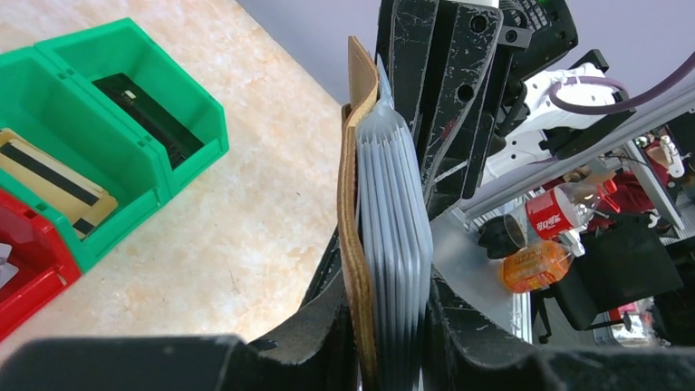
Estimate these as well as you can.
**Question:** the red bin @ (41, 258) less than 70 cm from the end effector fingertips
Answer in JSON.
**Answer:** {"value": true}

